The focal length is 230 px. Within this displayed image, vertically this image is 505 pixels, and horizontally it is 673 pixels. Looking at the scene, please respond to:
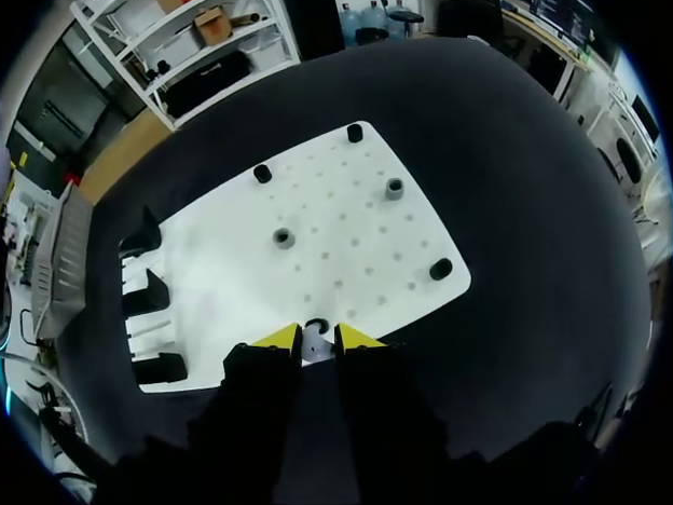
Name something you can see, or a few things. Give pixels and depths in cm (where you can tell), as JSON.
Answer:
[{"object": "white board", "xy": [349, 246], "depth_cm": 14.4}, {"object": "small earbud", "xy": [315, 326]}]

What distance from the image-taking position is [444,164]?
0.519 ft

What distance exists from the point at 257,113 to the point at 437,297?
9.85 inches

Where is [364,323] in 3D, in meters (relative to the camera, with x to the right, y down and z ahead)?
(0.016, 0.042, 0.130)

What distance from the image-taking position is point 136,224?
19.6 cm

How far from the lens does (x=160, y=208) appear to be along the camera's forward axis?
194 mm

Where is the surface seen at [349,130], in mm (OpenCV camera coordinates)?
(11, -95, 160)

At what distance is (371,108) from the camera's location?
0.615 feet

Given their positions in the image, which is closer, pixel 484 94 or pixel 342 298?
pixel 342 298

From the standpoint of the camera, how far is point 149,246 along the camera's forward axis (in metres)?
0.156

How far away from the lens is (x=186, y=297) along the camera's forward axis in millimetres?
150

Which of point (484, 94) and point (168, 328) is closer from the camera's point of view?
point (168, 328)

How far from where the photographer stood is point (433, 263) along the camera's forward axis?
0.439 ft

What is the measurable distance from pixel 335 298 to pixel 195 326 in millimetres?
109

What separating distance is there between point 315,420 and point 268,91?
337 millimetres

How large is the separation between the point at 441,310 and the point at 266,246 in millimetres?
123

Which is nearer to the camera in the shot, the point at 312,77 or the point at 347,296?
the point at 347,296

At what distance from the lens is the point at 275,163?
17.4 cm
